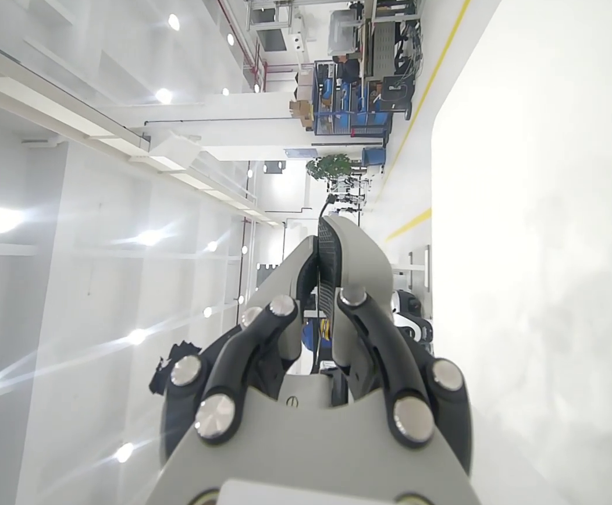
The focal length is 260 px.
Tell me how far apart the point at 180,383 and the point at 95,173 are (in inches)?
235.26

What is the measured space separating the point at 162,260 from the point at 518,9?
21.115ft

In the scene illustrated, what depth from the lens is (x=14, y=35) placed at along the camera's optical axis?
11.453 feet

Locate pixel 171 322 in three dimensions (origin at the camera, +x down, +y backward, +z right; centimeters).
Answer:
(150.6, -592.6, -293.8)

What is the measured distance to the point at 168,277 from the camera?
586.9 centimetres

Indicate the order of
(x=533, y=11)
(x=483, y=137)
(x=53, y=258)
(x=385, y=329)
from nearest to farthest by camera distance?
(x=385, y=329) → (x=533, y=11) → (x=483, y=137) → (x=53, y=258)

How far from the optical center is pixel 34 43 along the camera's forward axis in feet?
12.084

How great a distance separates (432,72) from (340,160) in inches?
124.10

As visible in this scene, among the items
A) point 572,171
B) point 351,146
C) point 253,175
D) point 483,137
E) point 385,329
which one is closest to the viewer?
point 385,329

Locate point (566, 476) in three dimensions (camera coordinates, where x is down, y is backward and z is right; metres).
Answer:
(0.196, -0.233, 0.231)

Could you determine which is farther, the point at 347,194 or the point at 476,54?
the point at 347,194

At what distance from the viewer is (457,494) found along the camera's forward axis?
1.93 inches

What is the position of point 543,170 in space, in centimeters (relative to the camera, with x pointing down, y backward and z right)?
(-8.6, -25.6, 24.9)

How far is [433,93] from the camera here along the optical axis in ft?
8.492

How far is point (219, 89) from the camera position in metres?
6.327

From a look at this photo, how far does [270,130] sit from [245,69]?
3.328 metres

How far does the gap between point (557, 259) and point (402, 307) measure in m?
2.698

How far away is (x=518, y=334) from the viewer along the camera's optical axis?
0.295m

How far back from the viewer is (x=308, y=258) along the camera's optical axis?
4.59 inches

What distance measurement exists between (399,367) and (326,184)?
7556 millimetres

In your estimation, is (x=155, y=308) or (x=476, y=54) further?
(x=155, y=308)

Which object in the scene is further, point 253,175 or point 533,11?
point 253,175

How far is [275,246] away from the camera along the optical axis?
27.375 ft
